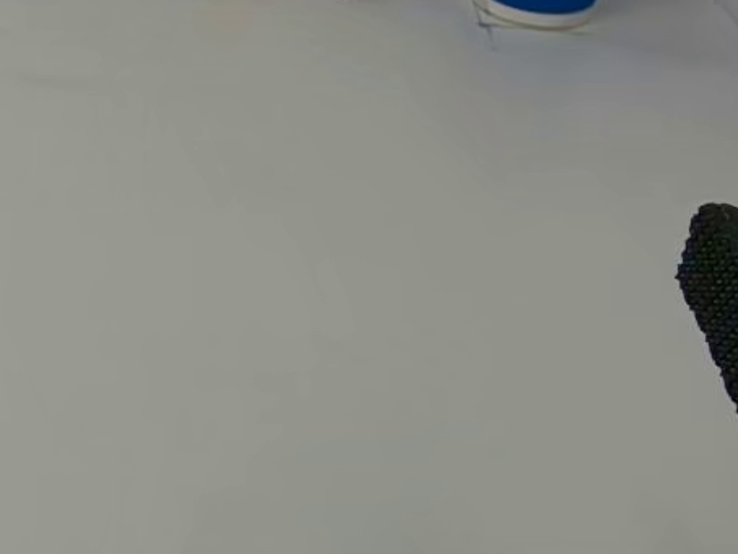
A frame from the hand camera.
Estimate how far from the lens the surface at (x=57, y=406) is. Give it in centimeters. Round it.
28 centimeters
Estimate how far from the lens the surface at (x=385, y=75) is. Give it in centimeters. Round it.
46 centimeters
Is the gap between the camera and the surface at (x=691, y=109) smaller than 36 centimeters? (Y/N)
N
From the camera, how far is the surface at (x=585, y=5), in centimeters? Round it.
52 centimeters
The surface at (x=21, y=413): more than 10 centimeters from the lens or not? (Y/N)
Y
